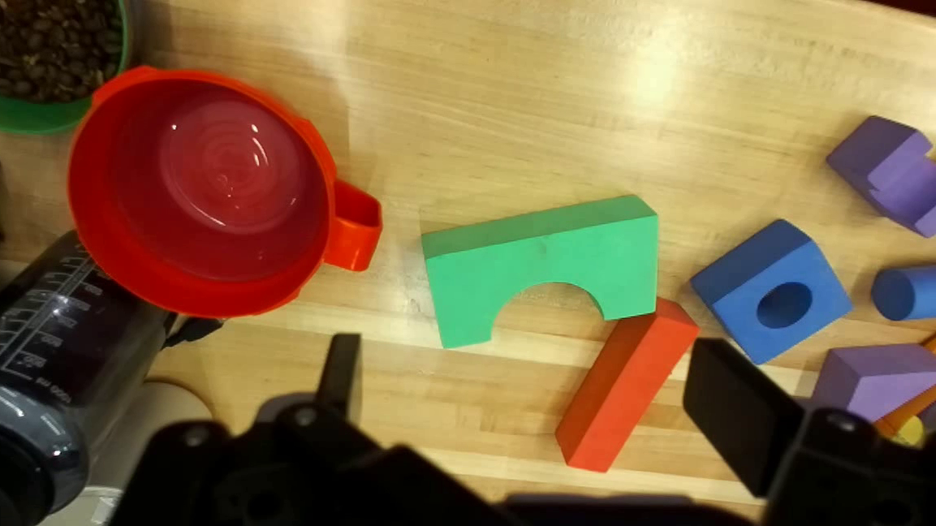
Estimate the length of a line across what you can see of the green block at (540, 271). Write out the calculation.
Physical size ≈ 15.2 cm
Opposite edges: (431, 290), (657, 251)
Size in pixels = sqrt((657 - 431)^2 + (290 - 251)^2) = 229 px
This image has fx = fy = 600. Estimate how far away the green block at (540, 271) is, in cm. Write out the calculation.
Distance from the camera = focal length * physical size / size in pixels = 600 * 15.2 / 229 = 39.8 cm
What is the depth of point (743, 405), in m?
0.134
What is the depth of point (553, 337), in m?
0.467
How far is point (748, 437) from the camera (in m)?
0.132
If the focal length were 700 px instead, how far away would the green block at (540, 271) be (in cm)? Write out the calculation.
Distance from the camera = focal length * physical size / size in pixels = 700 * 15.2 / 229 = 46.5 cm
